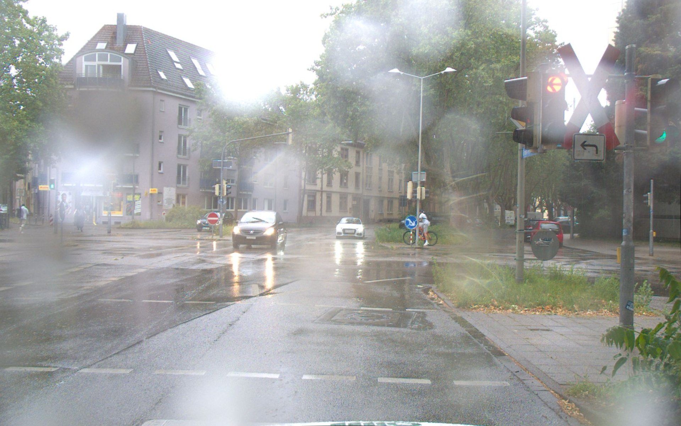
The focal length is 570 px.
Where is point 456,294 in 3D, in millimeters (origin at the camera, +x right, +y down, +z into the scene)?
(1985, 1450, 10313)

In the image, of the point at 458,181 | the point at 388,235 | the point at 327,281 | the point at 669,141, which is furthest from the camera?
the point at 458,181

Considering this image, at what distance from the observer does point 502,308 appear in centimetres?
915

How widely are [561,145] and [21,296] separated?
28.6 ft

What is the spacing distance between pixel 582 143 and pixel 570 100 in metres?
0.53

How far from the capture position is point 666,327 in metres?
7.99

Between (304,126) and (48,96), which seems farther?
(304,126)

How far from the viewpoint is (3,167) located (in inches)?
2208

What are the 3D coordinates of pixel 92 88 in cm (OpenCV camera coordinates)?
(-2287, -1036, 5160)

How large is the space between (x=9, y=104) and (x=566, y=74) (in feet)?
116

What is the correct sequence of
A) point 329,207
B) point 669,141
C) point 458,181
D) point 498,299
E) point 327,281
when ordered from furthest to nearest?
point 329,207
point 458,181
point 327,281
point 498,299
point 669,141

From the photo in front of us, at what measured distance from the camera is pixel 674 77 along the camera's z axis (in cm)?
688

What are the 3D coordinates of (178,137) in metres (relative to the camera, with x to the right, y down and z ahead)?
(-16.23, -6.68, 55.56)

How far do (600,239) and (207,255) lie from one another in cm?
2780

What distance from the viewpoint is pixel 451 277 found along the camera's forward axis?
1079cm

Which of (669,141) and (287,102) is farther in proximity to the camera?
(287,102)

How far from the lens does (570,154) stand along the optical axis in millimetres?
7115

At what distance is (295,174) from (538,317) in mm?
64533

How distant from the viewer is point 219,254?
29.8 m

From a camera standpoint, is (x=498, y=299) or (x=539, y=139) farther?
(x=498, y=299)

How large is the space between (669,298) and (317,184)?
6631 cm

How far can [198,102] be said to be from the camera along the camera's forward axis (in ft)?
188

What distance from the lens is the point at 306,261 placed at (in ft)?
53.4
